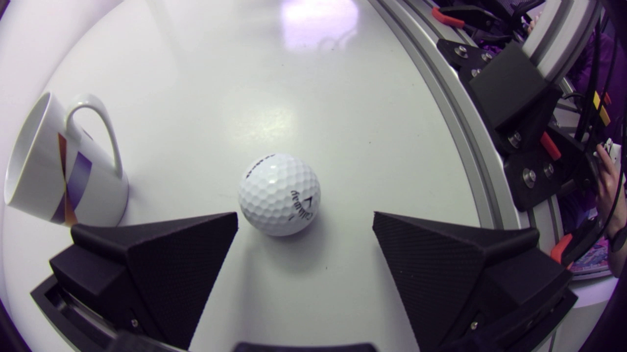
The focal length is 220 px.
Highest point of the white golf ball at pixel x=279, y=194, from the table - 0.043 meters.
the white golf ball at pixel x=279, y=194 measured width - 0.038 meters.
